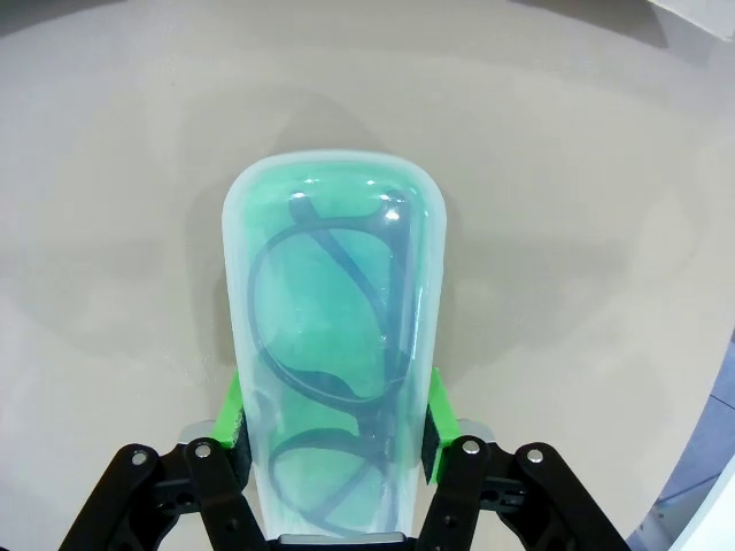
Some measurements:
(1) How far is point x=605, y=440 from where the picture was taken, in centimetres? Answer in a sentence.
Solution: It's about 19.0 cm away.
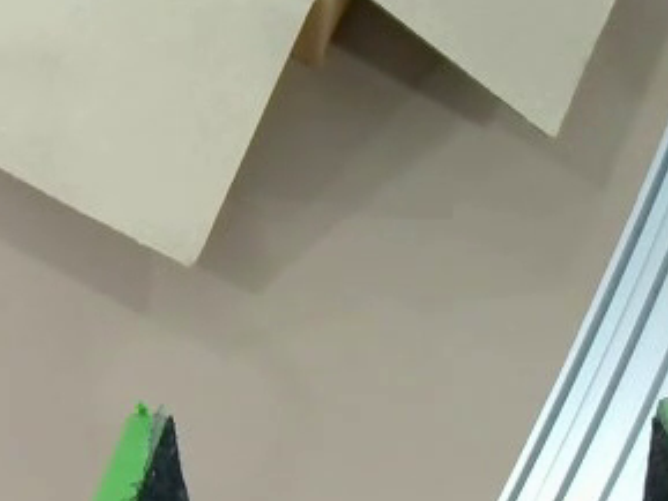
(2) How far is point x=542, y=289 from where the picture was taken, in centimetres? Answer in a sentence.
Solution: It's about 40.0 cm away.
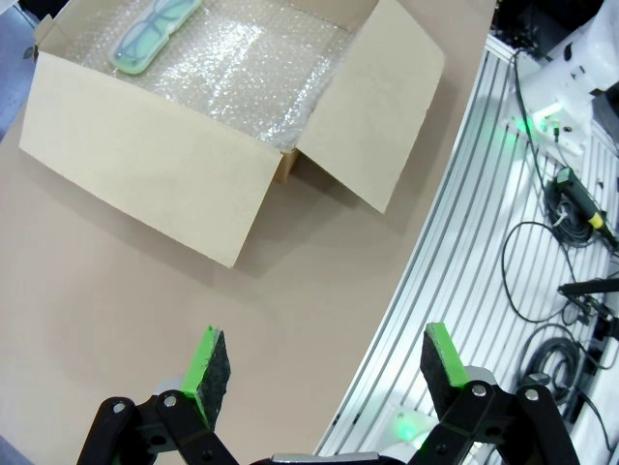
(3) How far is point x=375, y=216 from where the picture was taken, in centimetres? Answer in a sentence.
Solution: It's about 41.3 cm away.
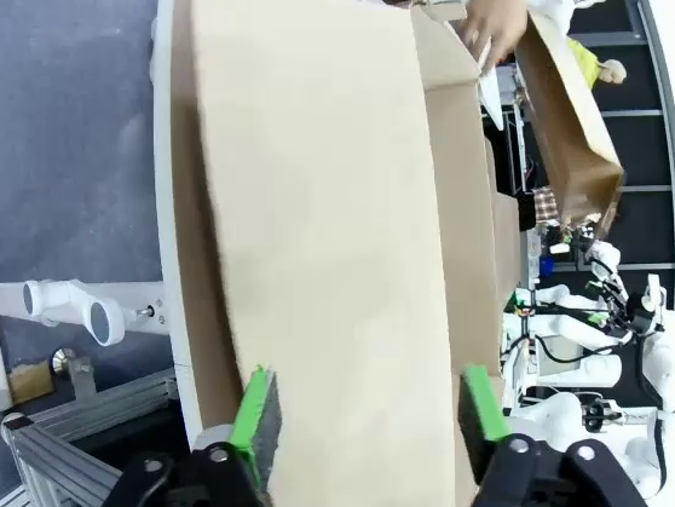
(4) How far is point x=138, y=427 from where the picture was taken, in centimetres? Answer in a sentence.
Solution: It's about 83.3 cm away.
